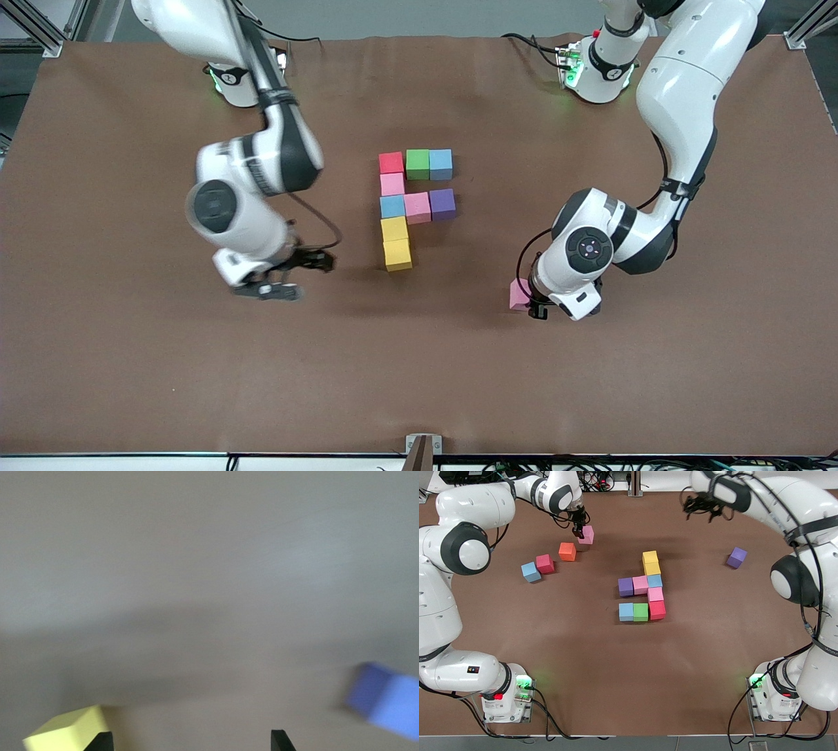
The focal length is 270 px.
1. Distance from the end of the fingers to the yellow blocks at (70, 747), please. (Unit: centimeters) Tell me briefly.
Looks like 21.9 centimetres.
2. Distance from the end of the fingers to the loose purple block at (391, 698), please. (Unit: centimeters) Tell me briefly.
Looks like 23.3 centimetres.
